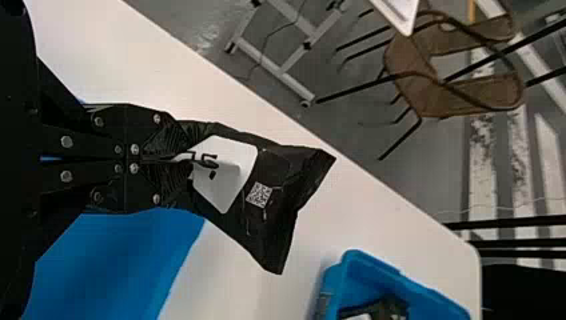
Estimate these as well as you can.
**Determine whether pixel (x=350, y=276) or pixel (x=286, y=94) is closer to the camera.**
pixel (x=350, y=276)

**Which has more distance from the camera: pixel (x=27, y=142) or pixel (x=339, y=244)?**
pixel (x=339, y=244)

**Which one is deeper in the image, pixel (x=18, y=140) or pixel (x=118, y=238)?**
pixel (x=118, y=238)

